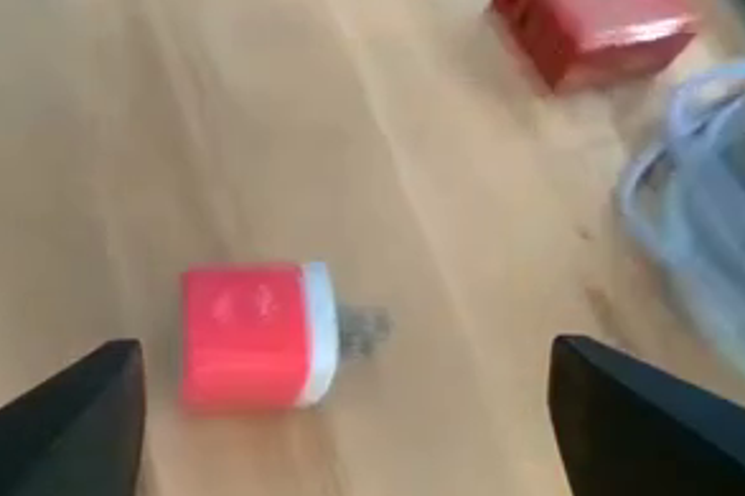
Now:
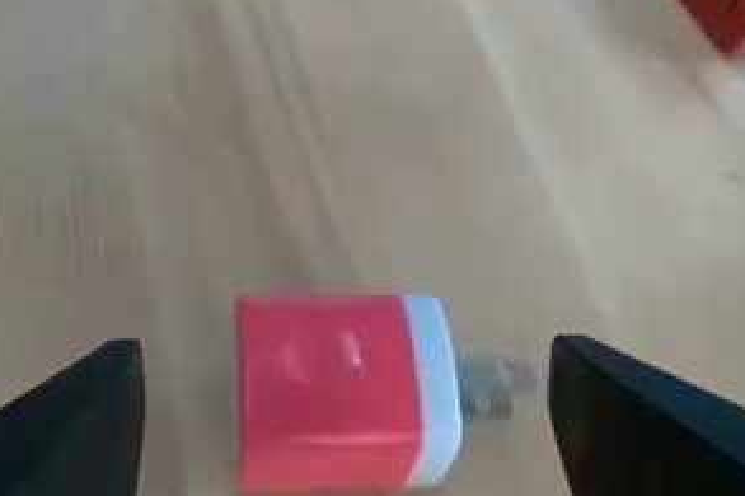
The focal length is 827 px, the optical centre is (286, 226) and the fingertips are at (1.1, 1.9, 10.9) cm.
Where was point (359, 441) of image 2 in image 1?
[267, 371]
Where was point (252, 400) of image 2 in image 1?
[193, 344]
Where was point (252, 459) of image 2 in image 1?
[191, 386]
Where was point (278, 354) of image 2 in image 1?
[211, 310]
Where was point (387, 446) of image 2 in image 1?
[286, 374]
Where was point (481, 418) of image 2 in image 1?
[355, 352]
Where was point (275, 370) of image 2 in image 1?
[209, 321]
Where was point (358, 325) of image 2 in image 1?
[268, 287]
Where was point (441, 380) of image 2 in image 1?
[325, 325]
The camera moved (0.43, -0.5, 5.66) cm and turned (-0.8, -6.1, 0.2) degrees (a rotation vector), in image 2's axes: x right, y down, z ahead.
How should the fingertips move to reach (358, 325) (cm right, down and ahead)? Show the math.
Match in image 1: (268, 287)
Lens distortion: small
Without the rotation = (268, 287) rotated by (0.8, 6.1, -0.2) degrees = (356, 275)
Shift in y = 275 - 325 = -50 px
Pixels from centre = 275 - 226 = 49 px
Depth = (focal length * move down - pixels from centre * move ahead) / shift = (827 * (-0.5) - 49 * 5.66) / (-50) = (-413.5 - 277.34) / (-50) = -690.84 / (-50) = 13.8 cm
Right of the camera = (x - centre x) * depth / focal length = (358 - 286) * 13.8 / 827 = 1.2 cm
Down from the camera = (y - centre y) * depth / focal length = (325 - 226) * 13.8 / 827 = 1.7 cm
Offset = (right, down, depth) - fingertips = (1.2, 1.7, 13.8) - (1.1, 1.9, 10.9) = (0.1, -0.2, 2.9) cm
If I closed now, would that point be between the fingertips? no
